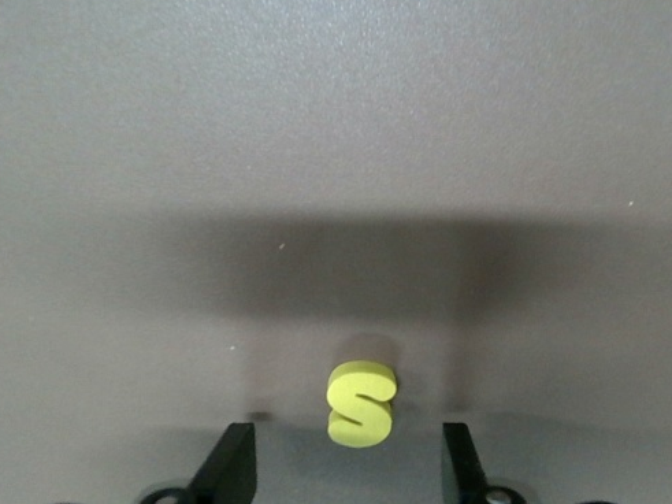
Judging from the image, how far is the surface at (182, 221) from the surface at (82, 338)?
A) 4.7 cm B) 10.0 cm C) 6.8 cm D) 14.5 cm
A
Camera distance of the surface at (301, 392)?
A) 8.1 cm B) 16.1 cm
B
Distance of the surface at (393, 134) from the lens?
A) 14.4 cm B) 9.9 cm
A
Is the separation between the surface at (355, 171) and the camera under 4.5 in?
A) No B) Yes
A
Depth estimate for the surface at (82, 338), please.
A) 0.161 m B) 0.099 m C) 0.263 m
A
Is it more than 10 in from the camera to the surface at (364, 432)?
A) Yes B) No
B
